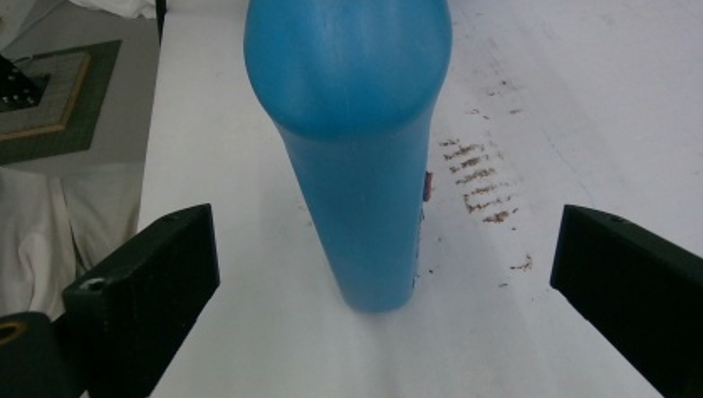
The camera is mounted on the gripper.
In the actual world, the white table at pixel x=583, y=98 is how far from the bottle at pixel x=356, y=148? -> Approximately 269 millimeters.
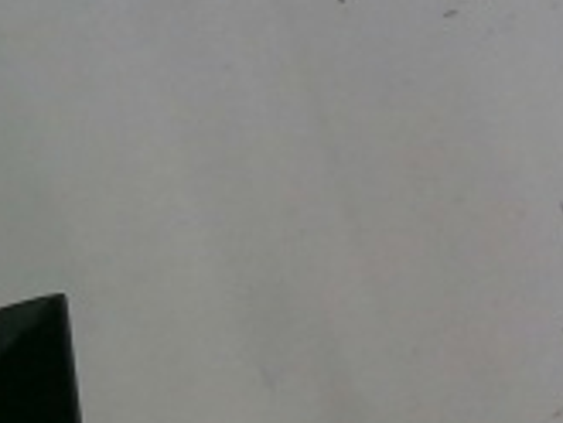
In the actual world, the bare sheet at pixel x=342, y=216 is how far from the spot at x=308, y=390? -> Approximately 63 millimeters.
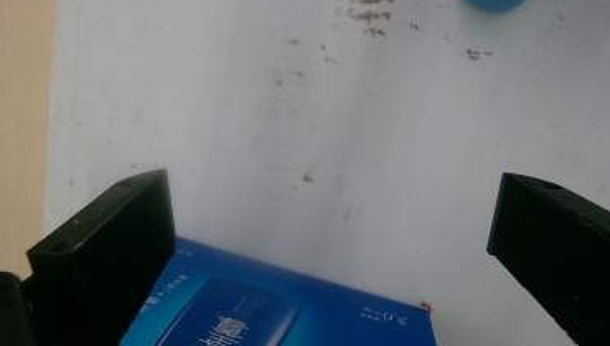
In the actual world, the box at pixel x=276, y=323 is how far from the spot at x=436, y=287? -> Approximately 128 millimeters.
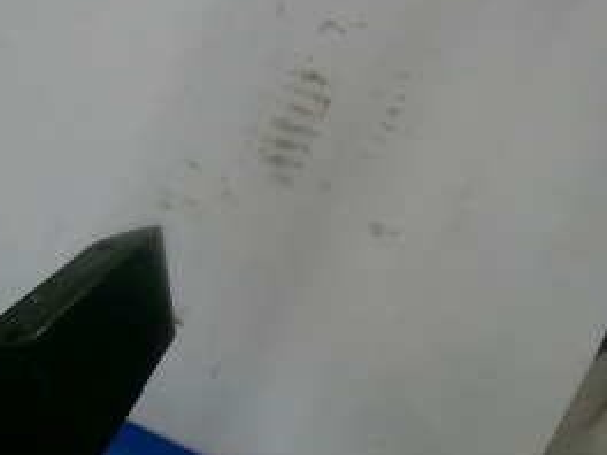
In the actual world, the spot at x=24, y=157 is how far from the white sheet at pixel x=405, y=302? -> Approximately 266 millimeters.
